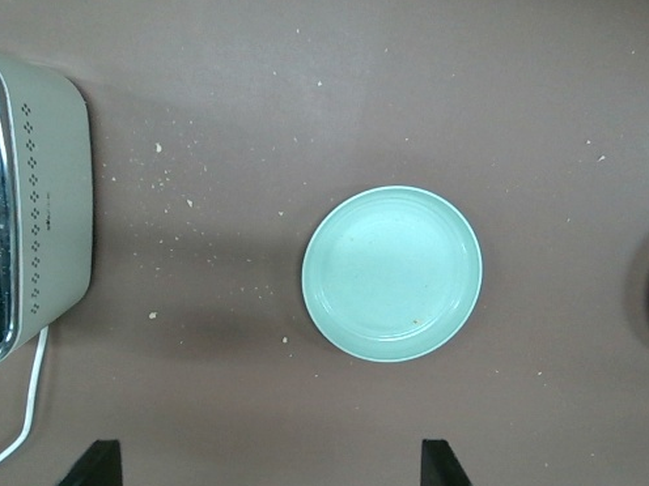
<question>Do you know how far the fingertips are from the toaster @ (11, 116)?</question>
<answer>approx. 32.3 centimeters</answer>
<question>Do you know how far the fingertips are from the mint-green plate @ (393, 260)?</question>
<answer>approx. 41.8 centimeters</answer>
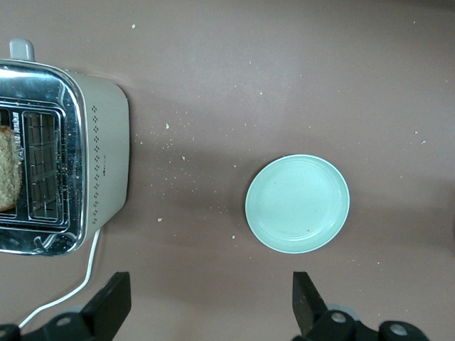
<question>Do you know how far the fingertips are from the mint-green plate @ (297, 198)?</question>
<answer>approx. 39.7 centimeters</answer>
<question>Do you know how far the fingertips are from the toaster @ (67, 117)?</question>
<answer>approx. 27.3 centimeters</answer>
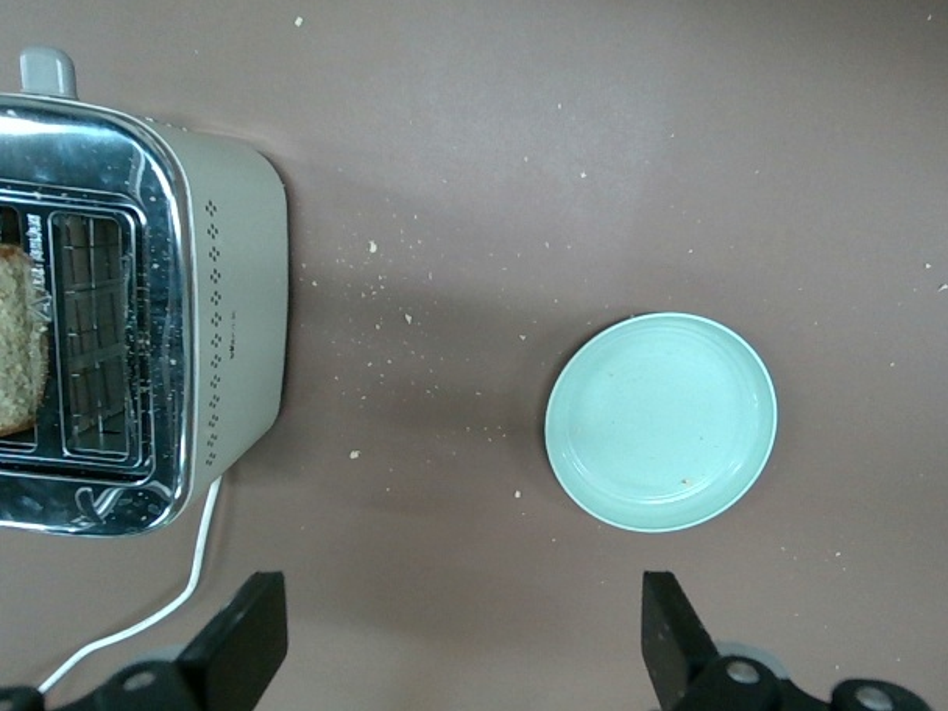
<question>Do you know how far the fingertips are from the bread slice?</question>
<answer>approx. 31.6 centimeters</answer>
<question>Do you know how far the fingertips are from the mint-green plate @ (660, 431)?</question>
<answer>approx. 39.7 centimeters</answer>
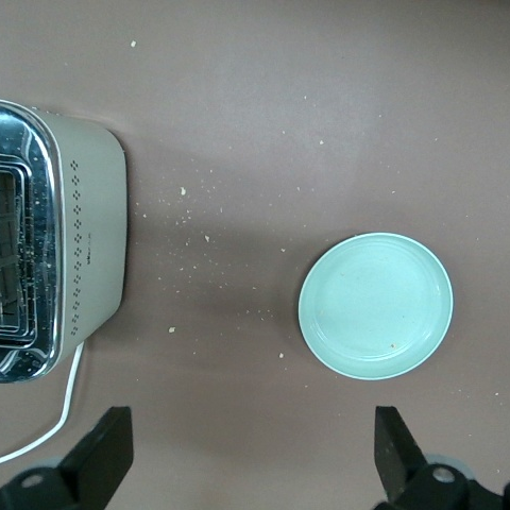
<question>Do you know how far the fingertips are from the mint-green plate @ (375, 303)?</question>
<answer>approx. 40.1 centimeters</answer>
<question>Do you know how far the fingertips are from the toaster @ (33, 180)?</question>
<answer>approx. 28.0 centimeters</answer>
